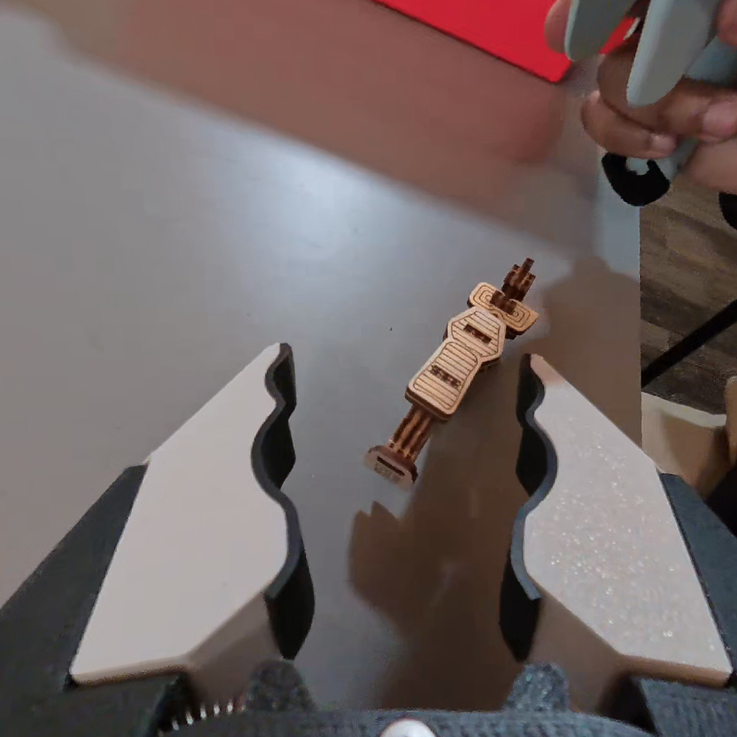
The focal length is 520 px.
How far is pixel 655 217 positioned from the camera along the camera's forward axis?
4.985ft

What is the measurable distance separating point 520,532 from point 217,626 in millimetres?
44

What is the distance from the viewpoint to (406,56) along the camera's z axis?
29.7cm

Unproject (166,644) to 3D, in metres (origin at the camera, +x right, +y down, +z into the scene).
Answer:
(-0.024, 0.034, 0.064)

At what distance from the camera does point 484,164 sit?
0.876 ft

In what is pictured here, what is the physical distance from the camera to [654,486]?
8.2 cm

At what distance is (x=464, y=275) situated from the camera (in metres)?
0.226

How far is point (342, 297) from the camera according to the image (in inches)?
8.12

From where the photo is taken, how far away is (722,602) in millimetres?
62

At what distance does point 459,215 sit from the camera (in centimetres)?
24.4

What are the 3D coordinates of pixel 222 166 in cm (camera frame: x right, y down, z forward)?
(-5.8, -8.2, 22.6)

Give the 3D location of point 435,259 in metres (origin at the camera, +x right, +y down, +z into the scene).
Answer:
(0.031, -0.046, 0.227)

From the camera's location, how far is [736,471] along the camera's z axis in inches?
10.25
